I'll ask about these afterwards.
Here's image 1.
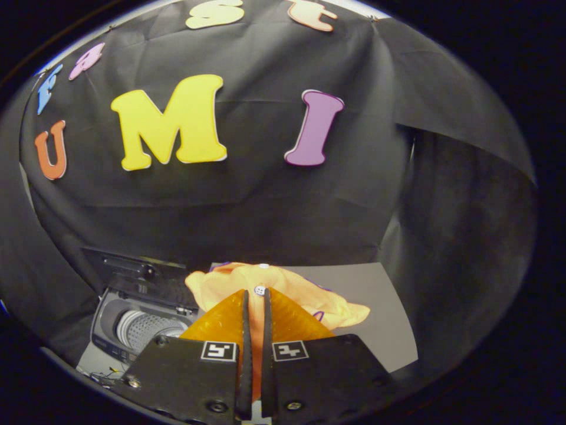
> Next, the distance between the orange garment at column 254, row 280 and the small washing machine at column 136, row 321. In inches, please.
25 inches
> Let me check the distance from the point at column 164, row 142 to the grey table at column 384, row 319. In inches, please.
About 28 inches apart.
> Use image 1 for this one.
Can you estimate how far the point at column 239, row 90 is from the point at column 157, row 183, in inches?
Approximately 17 inches.
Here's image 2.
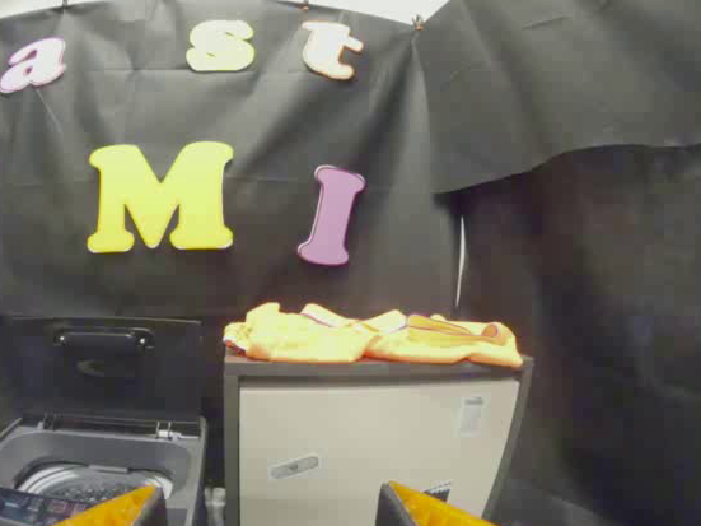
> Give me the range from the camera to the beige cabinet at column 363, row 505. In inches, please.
The beige cabinet at column 363, row 505 sits about 17 inches away.
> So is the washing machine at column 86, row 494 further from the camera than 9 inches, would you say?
yes
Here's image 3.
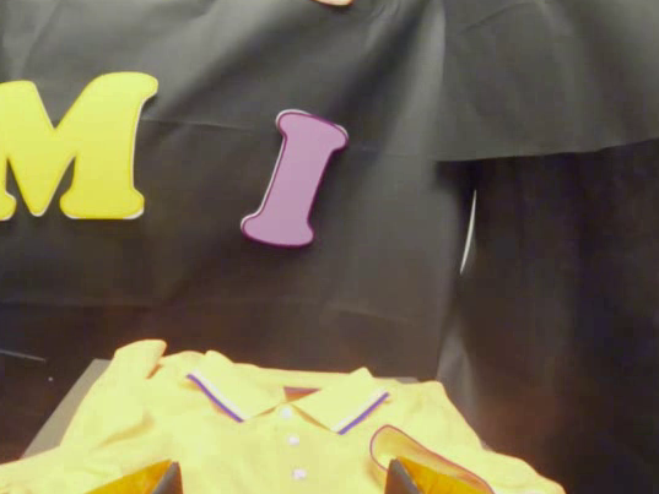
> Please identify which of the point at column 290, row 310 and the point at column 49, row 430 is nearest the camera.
That's the point at column 49, row 430.
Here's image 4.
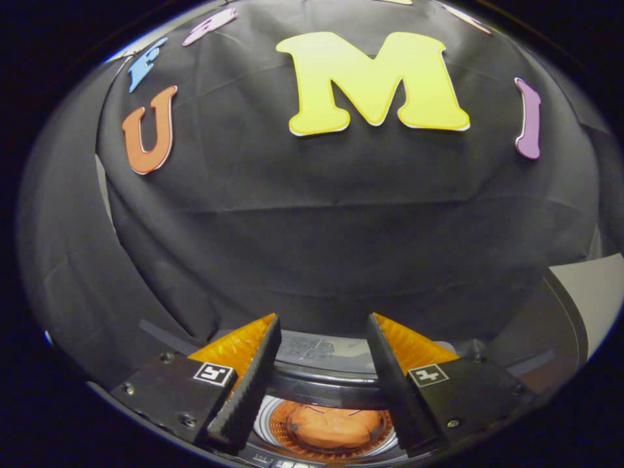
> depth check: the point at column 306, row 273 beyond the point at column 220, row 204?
yes
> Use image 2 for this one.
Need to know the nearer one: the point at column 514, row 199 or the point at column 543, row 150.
The point at column 543, row 150 sits closer.
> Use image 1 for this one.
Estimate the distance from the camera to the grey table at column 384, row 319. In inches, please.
10 inches, roughly.
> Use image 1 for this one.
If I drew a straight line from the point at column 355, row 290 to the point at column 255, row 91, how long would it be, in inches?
~23 inches
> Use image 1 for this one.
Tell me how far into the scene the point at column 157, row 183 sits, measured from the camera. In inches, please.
I'd say 20 inches.
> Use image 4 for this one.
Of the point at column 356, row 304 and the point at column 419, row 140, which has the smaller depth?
Pretty sure it's the point at column 419, row 140.
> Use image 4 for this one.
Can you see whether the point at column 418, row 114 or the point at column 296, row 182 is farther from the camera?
I think the point at column 296, row 182.
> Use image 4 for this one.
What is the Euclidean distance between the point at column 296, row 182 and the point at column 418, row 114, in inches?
Roughly 12 inches.
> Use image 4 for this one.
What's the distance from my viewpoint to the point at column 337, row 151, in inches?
Estimated at 15 inches.
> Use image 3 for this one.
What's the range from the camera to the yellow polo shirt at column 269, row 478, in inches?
The depth is 8 inches.
